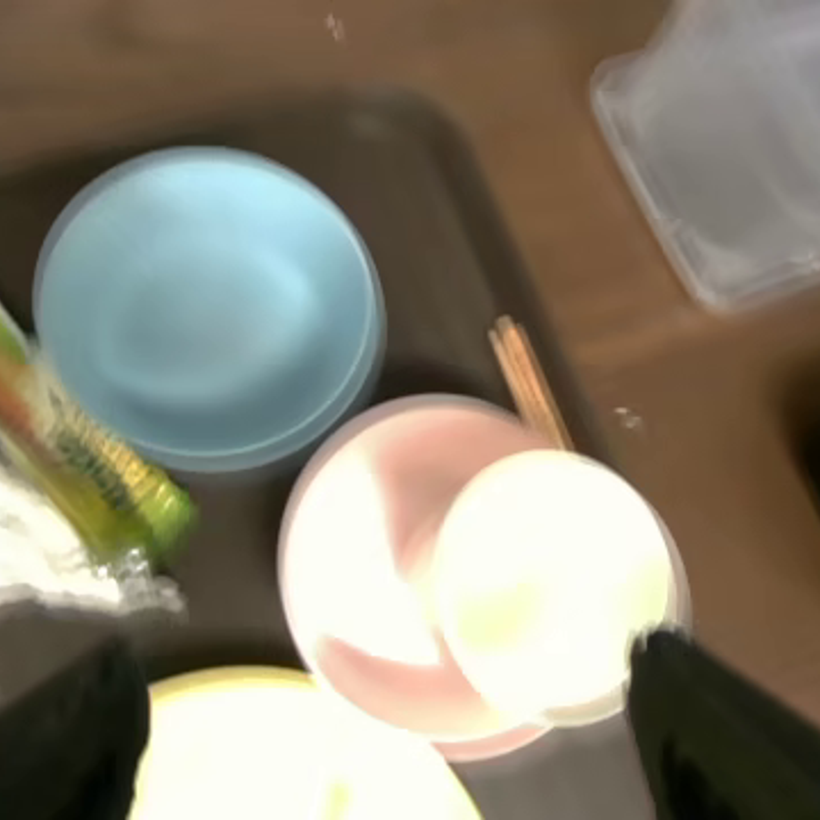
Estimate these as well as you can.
Operator: Determine the left-right offset of the light blue bowl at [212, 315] from the fingertips.
1. left by 6.8 cm
2. right by 6.8 cm
Robot: 1. left by 6.8 cm
Operator: How far sideways must you move the gripper to be aligned with the big yellow plate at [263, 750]?
1. right by 4.1 cm
2. left by 4.1 cm
Robot: 2. left by 4.1 cm
Operator: How far ahead of the fingertips is the textured dark brown tray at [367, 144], measured along the gripper's pointing direction?
1. 55.8 cm
2. 29.5 cm
Robot: 2. 29.5 cm
